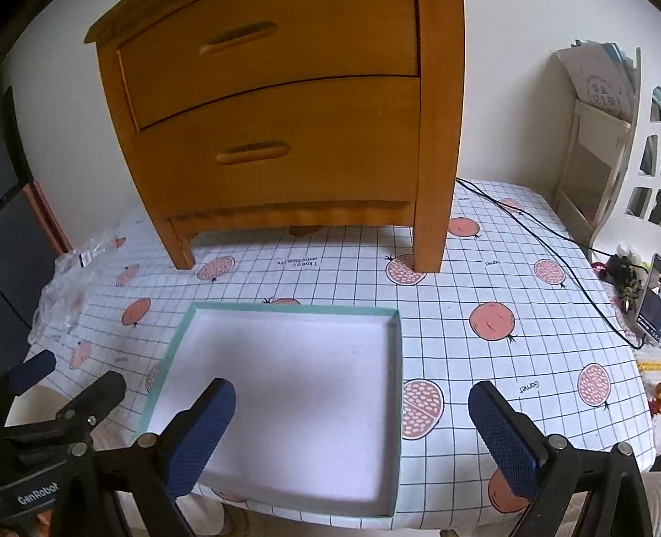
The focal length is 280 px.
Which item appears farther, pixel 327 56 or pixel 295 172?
pixel 295 172

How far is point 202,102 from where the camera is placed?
27.7 centimetres

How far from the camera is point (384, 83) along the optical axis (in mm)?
247

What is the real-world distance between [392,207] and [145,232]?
68.1cm

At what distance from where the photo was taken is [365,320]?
36.3 cm

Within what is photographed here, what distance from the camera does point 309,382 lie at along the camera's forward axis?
0.30 meters

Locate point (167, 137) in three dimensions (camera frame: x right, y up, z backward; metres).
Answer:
(-0.225, 0.185, -0.308)

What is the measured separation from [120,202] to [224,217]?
0.94 m

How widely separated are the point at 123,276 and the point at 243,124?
1.563 ft

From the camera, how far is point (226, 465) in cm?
23.2

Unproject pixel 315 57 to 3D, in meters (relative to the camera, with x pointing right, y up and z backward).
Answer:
(-0.020, 0.226, -0.237)

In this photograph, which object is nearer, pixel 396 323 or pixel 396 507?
pixel 396 507

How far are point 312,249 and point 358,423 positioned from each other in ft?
1.04

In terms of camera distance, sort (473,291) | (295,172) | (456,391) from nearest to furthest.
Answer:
(456,391), (295,172), (473,291)

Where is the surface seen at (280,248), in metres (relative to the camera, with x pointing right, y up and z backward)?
(-0.092, 0.037, -0.513)

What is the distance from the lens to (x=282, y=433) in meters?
0.26

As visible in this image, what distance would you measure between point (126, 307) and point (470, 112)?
2.904 ft

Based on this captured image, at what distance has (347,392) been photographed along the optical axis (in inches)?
11.43

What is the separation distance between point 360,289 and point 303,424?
21.0 centimetres

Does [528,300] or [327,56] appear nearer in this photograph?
[327,56]

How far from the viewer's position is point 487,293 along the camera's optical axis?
14.90 inches

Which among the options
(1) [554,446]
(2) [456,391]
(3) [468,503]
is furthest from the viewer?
(2) [456,391]

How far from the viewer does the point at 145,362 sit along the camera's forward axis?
346 millimetres
